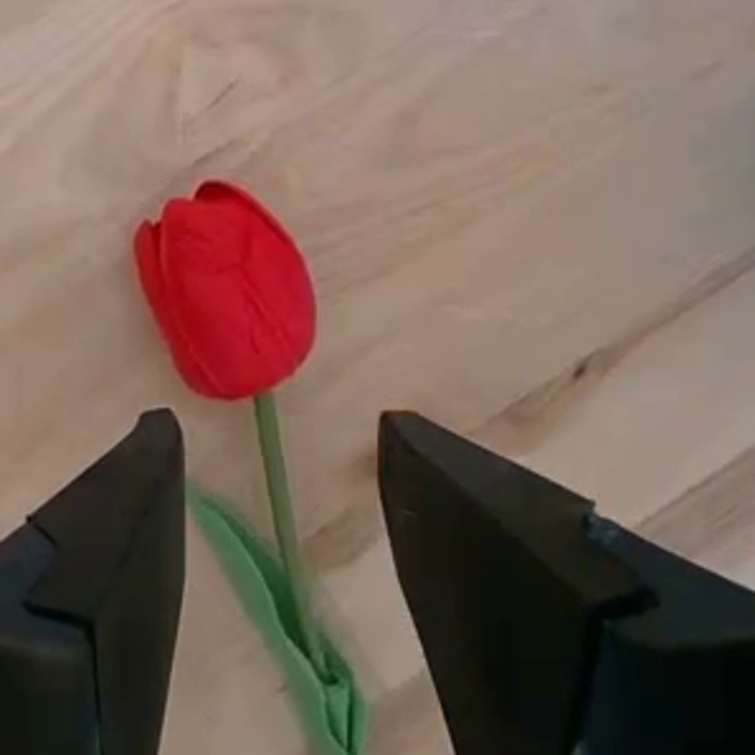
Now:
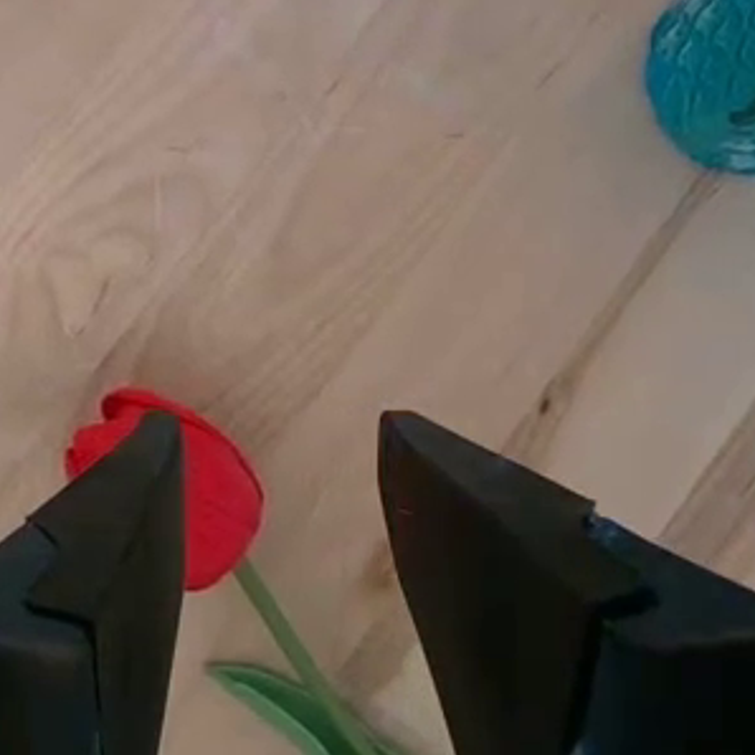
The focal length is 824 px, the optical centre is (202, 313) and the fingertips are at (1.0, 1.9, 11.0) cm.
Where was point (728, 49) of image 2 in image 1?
out of view
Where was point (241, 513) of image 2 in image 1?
[298, 336]
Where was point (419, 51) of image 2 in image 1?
out of view
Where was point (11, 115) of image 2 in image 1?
out of view
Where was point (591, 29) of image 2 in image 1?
out of view
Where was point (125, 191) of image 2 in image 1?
[284, 6]
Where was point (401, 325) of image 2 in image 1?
[484, 243]
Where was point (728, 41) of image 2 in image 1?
out of view
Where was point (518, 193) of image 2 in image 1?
[634, 167]
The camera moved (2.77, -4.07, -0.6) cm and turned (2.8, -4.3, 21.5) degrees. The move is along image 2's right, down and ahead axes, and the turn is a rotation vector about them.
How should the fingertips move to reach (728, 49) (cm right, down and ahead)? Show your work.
Match in image 1: out of view, so can't triangulate
Depth by eye ≈ 19.6 cm
Right of the camera ≈ 12.7 cm
Down from the camera ≈ -6.4 cm
From the fingertips = (right, down, depth) − fingertips = (12.7, -6.4, 19.6) − (1.0, 1.9, 11.0) = (11.7, -8.3, 8.6) cm
Would the fingertips close on that exact spot? no
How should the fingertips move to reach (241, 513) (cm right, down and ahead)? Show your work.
Match in image 1: (298, 336)
Lens distortion: small
With the camera's turn undone = (298, 336) rotated by (-2.8, 4.3, -21.5) degrees = (369, 327)
Parallax in y = 327 − 513 = -186 px
Pixels from centre = 327 − 313 = 14 px
Depth = (focal length × move down − pixels from centre × move ahead) / parallax = (824 × (-4.07) − 14 × (-0.6)) / (-186) = (-3353.68 − (-8.4)) / (-186) = -3345.28 / (-186) = 18.0 cm
Right of the camera = (x − centre x) × depth / focal length = (241 − 202) × 18.0 / 824 = 0.9 cm
Down from the camera = (y − centre y) × depth / focal length = (513 − 313) × 18.0 / 824 = 4.4 cm
From the fingertips = (right, down, depth) − fingertips = (0.9, 4.4, 18.0) − (1.0, 1.9, 11.0) = (-0.1, 2.5, 7.0) cm
Would the fingertips close on that exact spot? no
